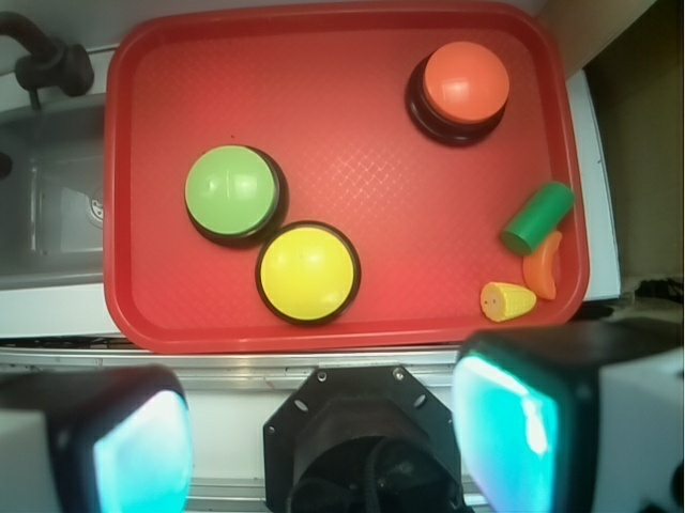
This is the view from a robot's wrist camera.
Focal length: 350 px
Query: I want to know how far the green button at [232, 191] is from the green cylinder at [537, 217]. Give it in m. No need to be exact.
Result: 0.24
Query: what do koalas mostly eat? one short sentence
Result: Koalas mostly eat eucalyptus leaves.
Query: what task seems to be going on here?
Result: Probably pressing buttons or sorting toys
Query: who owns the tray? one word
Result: Unknown
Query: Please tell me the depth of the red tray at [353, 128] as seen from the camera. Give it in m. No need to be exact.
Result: 0.31
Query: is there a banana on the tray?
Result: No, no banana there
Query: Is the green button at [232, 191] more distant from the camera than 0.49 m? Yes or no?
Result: No.
